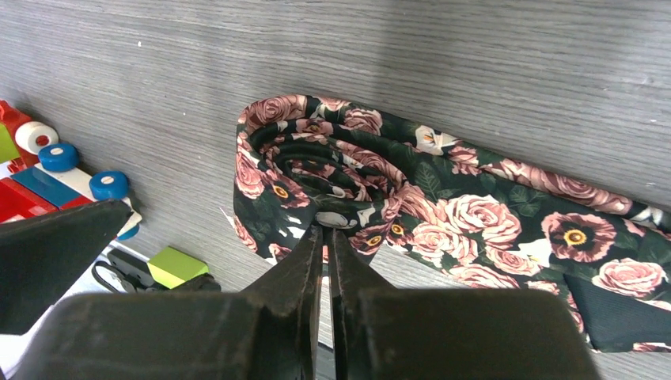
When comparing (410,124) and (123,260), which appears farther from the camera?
(123,260)

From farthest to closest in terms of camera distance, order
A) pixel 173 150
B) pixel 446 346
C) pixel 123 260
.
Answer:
1. pixel 123 260
2. pixel 173 150
3. pixel 446 346

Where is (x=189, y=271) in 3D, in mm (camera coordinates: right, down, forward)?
(-123, 68, 297)

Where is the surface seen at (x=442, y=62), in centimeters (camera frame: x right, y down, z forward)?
(4.2, -5.0, 13.0)

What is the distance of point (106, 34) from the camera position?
0.208 metres

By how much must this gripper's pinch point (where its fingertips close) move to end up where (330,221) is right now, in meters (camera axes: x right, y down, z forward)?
(0.003, -0.008, -0.017)

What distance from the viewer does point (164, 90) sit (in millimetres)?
210

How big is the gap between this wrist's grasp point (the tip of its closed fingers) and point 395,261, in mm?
64

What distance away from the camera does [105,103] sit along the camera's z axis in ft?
0.809

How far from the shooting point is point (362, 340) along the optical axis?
41 millimetres

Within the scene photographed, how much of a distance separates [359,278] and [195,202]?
0.671 feet

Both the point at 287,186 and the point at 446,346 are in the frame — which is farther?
the point at 287,186

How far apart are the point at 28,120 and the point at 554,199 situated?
15.33 inches

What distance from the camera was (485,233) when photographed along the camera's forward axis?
0.478 ft

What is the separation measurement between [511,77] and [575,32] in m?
0.022

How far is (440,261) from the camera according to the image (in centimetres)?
17.4

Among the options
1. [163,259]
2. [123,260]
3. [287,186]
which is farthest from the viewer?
[123,260]

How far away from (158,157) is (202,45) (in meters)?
0.108

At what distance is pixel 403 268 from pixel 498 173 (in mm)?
82

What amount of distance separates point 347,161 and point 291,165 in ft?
0.081

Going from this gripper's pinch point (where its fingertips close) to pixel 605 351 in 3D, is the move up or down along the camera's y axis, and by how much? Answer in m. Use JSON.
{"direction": "down", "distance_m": 0.054}

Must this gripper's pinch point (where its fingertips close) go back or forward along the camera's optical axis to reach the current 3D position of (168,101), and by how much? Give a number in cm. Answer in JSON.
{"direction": "forward", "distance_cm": 6.4}

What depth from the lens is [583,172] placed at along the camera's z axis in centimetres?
12.7

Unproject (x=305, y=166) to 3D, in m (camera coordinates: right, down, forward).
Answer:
(-0.011, -0.012, 0.148)

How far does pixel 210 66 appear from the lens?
18.3cm

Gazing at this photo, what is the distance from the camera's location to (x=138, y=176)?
0.917 feet

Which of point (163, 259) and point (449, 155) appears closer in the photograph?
point (449, 155)
